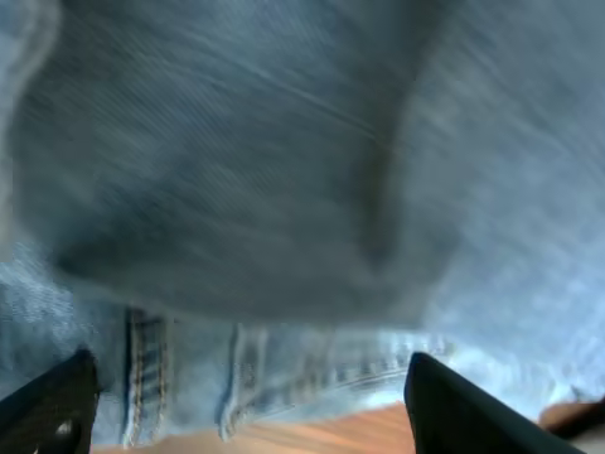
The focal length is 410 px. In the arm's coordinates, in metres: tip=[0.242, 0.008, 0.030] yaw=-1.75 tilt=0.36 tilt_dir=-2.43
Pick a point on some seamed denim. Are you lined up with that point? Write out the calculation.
Seamed denim: pixel (267, 189)
Going straight down, the gripper lands at: (227, 292)
Gap right in the image ≈ 0.014 m
Gap up in the image ≈ 0.026 m
Image right, in the arm's axes = (cos(yaw), sin(yaw)) = (cos(-1.75), sin(-1.75)) = (-0.178, -0.984)
Image up, in the arm's axes = (-sin(yaw), cos(yaw)) = (0.984, -0.178)
Move = gap right · image right + gap up · image up = 0.014 · (-0.178, -0.984) + 0.026 · (0.984, -0.178) = (0.023, -0.018) m
New position = tip + move = (0.242, 0.008) + (0.023, -0.018) = (0.265, -0.010) m
Distance to move = √(0.023² + (-0.018)²) = 0.029 m
Lined up (within 0.02 m)? 0.029 ≥ 0.02, so no
